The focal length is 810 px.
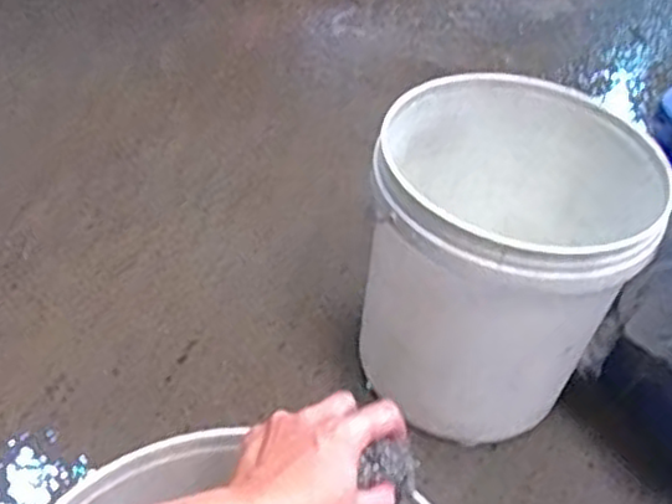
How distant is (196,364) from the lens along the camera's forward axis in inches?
40.79

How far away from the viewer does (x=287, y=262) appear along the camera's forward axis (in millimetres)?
1198

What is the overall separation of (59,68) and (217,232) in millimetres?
599

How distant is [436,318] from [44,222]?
655mm

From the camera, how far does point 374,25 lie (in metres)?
1.82

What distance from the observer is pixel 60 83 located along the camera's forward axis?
1542mm

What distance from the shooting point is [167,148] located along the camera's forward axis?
1.37 meters

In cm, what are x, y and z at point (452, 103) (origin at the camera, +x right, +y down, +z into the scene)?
(13.9, -17.7, 97.7)

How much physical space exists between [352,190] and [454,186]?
355mm

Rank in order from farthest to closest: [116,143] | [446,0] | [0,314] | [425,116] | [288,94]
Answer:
1. [446,0]
2. [288,94]
3. [116,143]
4. [0,314]
5. [425,116]

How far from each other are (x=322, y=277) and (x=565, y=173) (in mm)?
371

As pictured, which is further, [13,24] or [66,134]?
[13,24]

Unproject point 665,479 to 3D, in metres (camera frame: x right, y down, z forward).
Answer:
(0.399, 0.277, 1.000)

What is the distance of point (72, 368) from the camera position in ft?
3.32

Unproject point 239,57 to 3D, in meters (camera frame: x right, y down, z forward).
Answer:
(-0.200, -0.401, 1.673)

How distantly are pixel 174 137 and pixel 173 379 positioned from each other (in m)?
0.54

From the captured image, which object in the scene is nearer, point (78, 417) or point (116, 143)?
point (78, 417)

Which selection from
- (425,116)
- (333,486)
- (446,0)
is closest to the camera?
(333,486)

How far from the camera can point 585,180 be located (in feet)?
3.37

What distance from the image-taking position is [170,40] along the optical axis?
5.645 feet

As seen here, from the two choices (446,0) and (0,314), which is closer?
(0,314)

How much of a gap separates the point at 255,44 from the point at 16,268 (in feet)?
2.65

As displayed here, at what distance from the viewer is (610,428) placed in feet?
3.45
